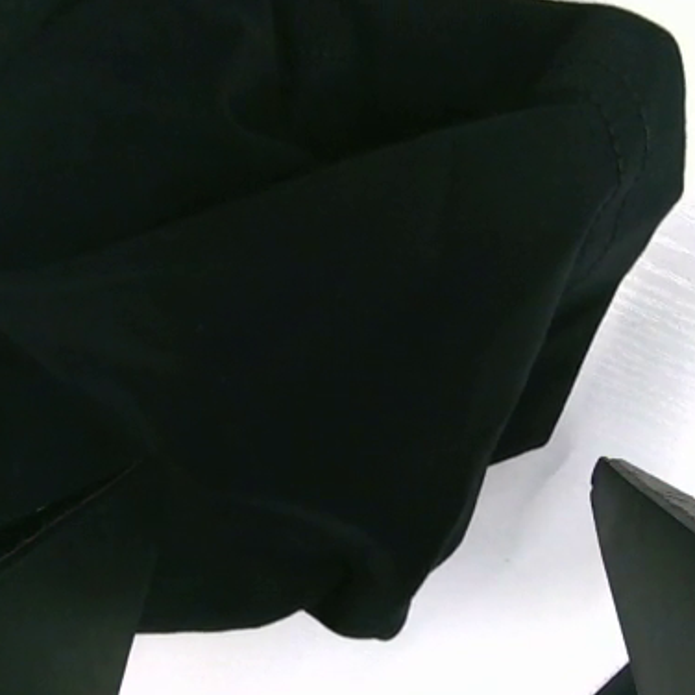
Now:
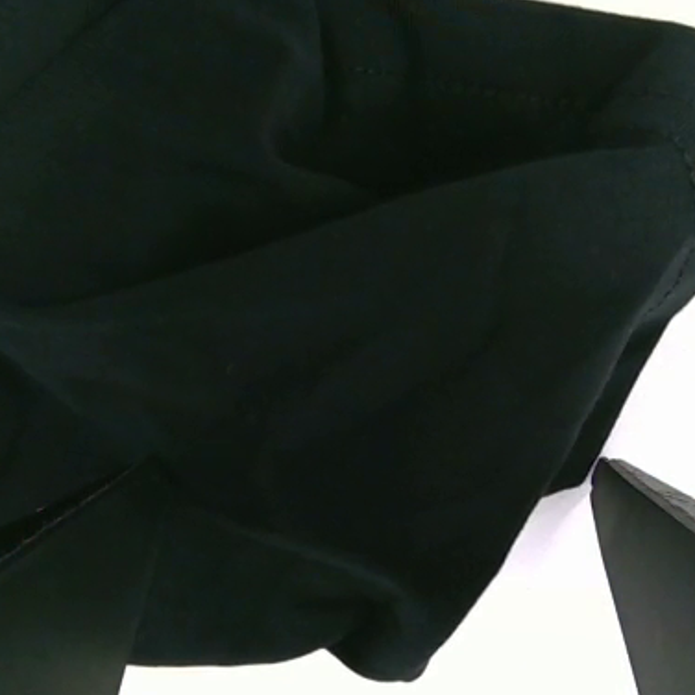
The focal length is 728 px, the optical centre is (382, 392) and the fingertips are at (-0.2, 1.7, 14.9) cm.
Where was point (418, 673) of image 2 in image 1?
[396, 631]
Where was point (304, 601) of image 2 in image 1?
[282, 565]
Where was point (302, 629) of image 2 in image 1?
[281, 592]
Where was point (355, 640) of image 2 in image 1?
[333, 600]
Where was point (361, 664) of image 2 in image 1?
[339, 624]
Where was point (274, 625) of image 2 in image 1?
[256, 590]
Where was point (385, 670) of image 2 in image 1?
[363, 628]
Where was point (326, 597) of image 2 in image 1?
[303, 560]
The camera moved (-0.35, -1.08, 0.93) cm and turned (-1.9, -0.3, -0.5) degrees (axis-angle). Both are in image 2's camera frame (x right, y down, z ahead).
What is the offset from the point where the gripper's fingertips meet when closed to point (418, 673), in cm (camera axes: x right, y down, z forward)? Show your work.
Match in image 1: (396, 631)
Lens distortion: small
Without the rotation = (396, 631) rotated by (1.9, 0.3, 0.5) degrees = (398, 605)
Parallax in y = 605 - 673 = -68 px
Pixels from centre = 605 - 392 = 213 px
Depth = (focal length * move down - pixels from centre * move ahead) / parallax = (728 * (-1.08) - 213 * 0.93) / (-68) = (-786.24 - 198.09) / (-68) = -984.33 / (-68) = 14.5 cm
Right of the camera = (x - centre x) * depth / focal length = (418 - 382) * 14.5 / 728 = 0.7 cm
Down from the camera = (y - centre y) * depth / focal length = (673 - 392) * 14.5 / 728 = 5.6 cm
Offset = (right, down, depth) - fingertips = (0.7, 5.6, 14.5) - (-0.2, 1.7, 14.9) = (0.9, 3.9, -0.4) cm
Would the fingertips close on that exact spot? no
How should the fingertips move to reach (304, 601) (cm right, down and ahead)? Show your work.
Match in image 1: (282, 565)
Lens distortion: small
Without the rotation = (282, 565) rotated by (1.9, 0.3, 0.5) degrees = (285, 539)
Parallax in y = 539 - 601 = -62 px
Pixels from centre = 539 - 392 = 147 px
Depth = (focal length * move down - pixels from centre * move ahead) / parallax = (728 * (-1.08) - 147 * 0.93) / (-62) = (-786.24 - 136.71) / (-62) = -922.95 / (-62) = 14.9 cm
Right of the camera = (x - centre x) * depth / focal length = (304 - 382) * 14.9 / 728 = -1.6 cm
Down from the camera = (y - centre y) * depth / focal length = (601 - 392) * 14.9 / 728 = 4.3 cm
Offset = (right, down, depth) - fingertips = (-1.6, 4.3, 14.9) - (-0.2, 1.7, 14.9) = (-1.4, 2.6, 0.0) cm
Would the fingertips close on that exact spot? maybe
